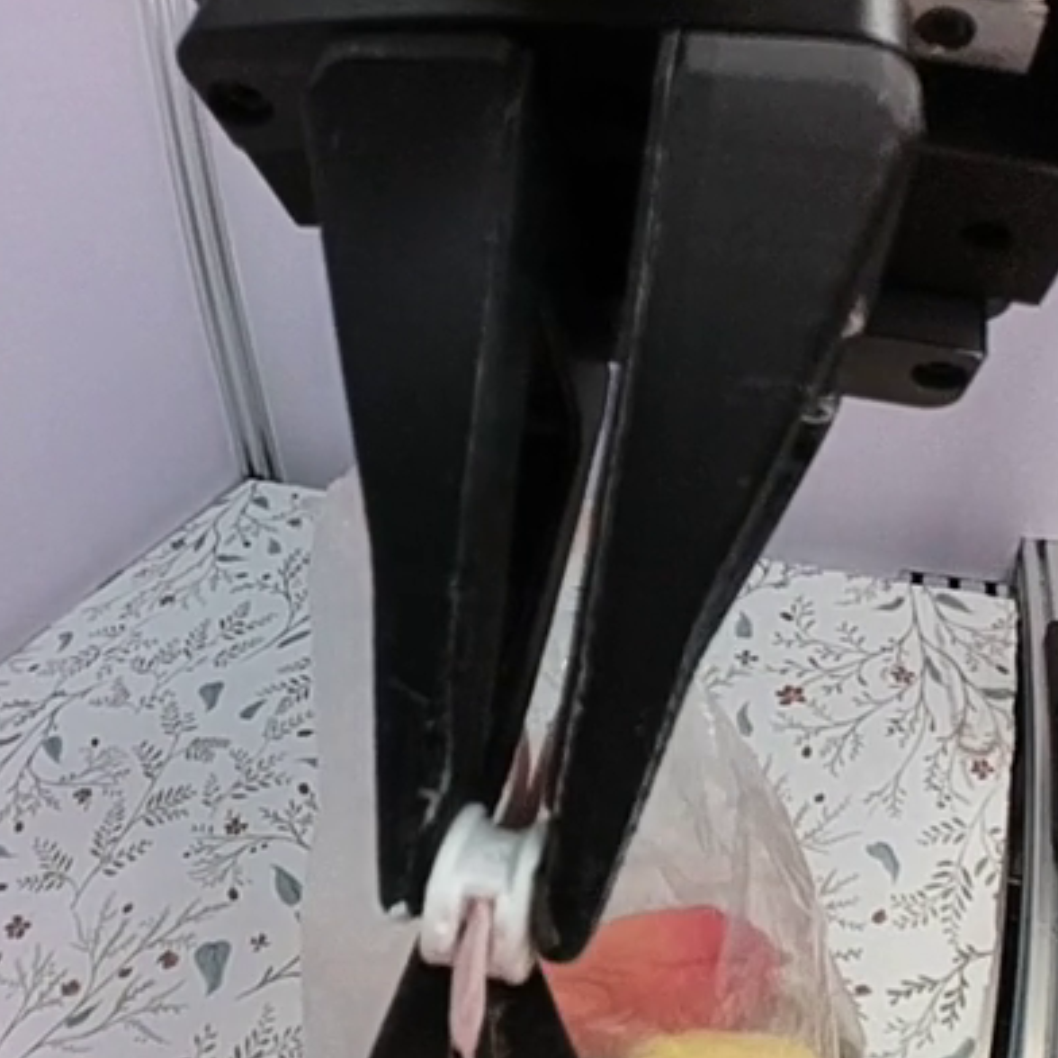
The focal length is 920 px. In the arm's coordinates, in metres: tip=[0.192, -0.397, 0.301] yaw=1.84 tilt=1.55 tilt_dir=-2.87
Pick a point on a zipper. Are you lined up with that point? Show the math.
Zipper: pixel (476, 983)
Spot straight below the gripper: (472, 952)
Error right in the image ≈ 0.002 m
Error up in the image ≈ -0.014 m
Image right, in the arm's axes = (cos(yaw), sin(yaw)) = (cos(1.84), sin(1.84)) = (-0.266, 0.964)
Image up, in the arm's axes = (-sin(yaw), cos(yaw)) = (-0.964, -0.266)
Move = error right * image right + error up * image up = 0.002 * (-0.266, 0.964) + (-0.014) * (-0.964, -0.266) = (0.013, 0.006) m
Target = tip + move = (0.192, -0.397) + (0.013, 0.006) = (0.205, -0.391) m
Length of the move = sqrt(0.013^2 + 0.006^2) = 0.014 m
Lined up (within 0.02 m)? 0.014 < 0.02, so yes
